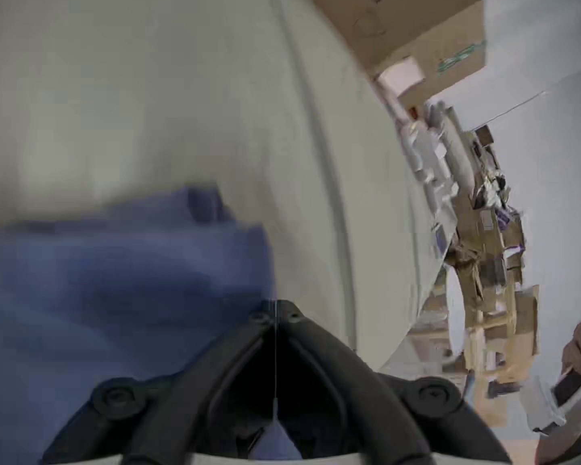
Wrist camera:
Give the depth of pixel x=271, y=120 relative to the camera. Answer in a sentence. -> Seen from the camera, pixel x=271, y=120 lies at a depth of 213 mm.
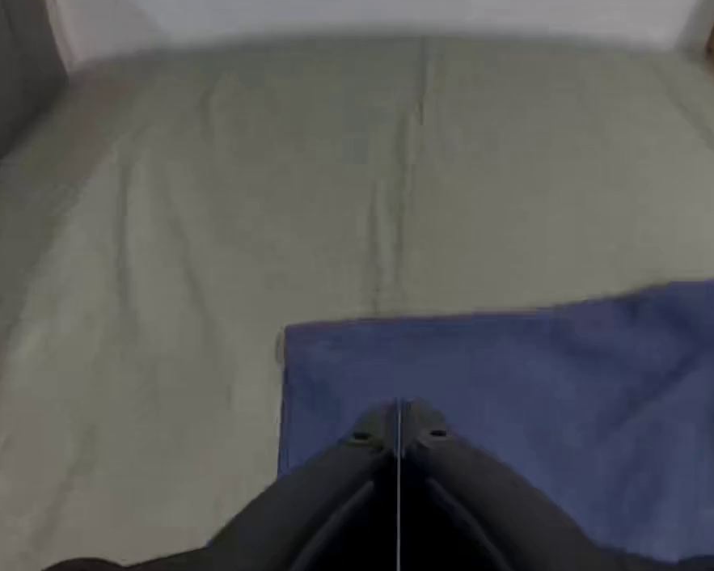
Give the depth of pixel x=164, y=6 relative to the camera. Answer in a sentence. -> Seen from the camera, pixel x=164, y=6 lies at a depth of 718 mm.
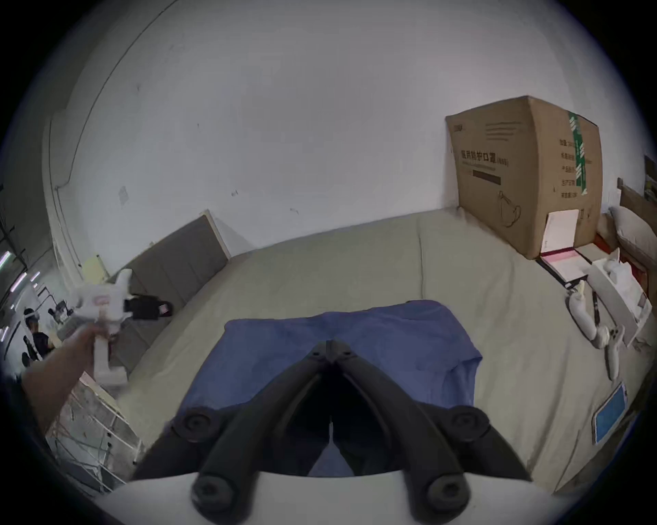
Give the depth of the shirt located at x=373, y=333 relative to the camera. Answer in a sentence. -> Seen from the camera, the shirt located at x=373, y=333 lies at a depth of 402 mm.
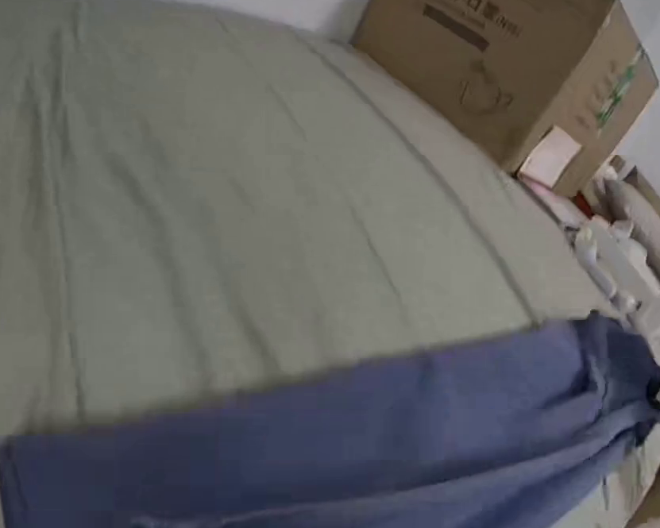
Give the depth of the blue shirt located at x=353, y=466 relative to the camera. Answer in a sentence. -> Seen from the camera, the blue shirt located at x=353, y=466 lies at a depth of 226 mm.
